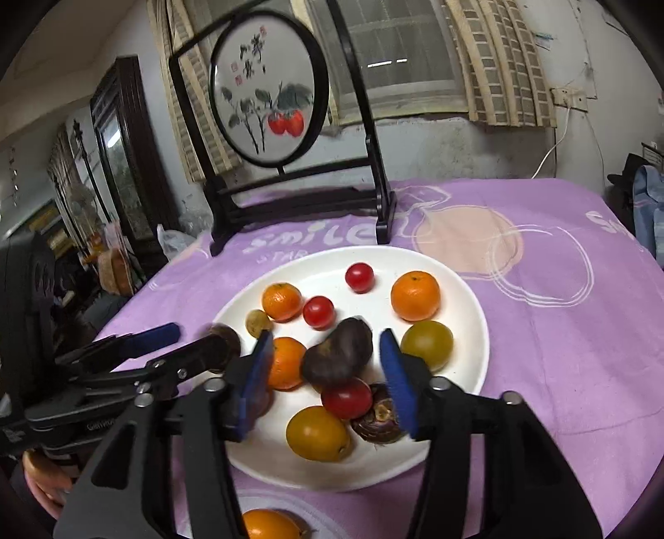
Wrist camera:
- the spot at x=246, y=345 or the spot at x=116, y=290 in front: The spot at x=246, y=345.
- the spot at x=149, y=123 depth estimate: 1.061 m.
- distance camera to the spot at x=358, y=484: 0.098 m.
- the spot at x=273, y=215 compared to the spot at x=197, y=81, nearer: The spot at x=273, y=215.
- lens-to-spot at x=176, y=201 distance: 1.382 m.
